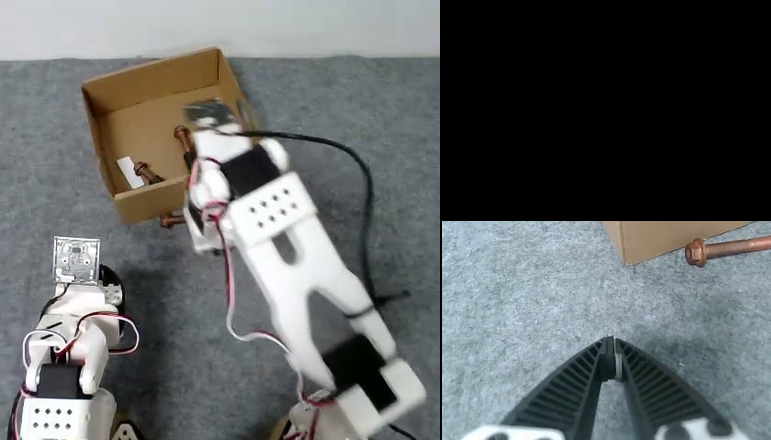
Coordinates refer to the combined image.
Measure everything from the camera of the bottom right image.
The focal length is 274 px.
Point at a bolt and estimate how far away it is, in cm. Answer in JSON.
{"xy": [733, 248], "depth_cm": 20.3}
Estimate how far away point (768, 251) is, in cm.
21.2
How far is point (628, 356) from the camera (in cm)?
11.4
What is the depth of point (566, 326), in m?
0.19
